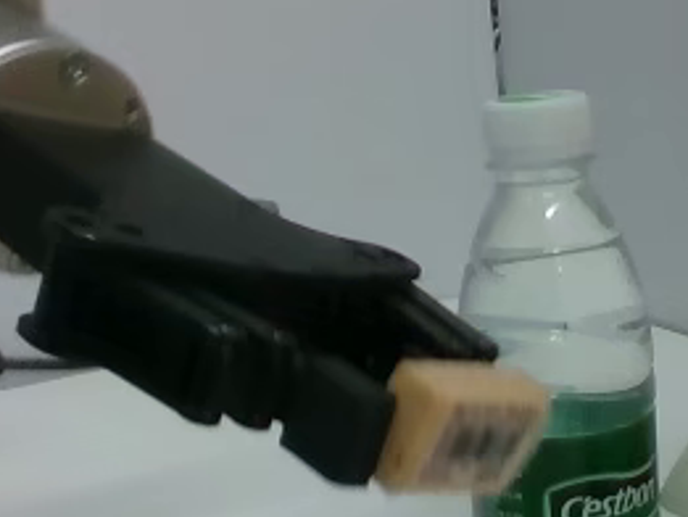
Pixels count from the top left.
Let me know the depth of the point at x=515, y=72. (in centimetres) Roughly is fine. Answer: 99 cm
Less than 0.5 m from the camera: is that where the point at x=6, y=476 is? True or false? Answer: false
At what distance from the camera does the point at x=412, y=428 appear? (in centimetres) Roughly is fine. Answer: 33 cm
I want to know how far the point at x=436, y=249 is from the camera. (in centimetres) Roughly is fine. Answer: 100 cm
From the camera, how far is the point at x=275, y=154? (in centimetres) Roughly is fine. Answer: 96 cm
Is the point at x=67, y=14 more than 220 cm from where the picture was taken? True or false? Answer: false
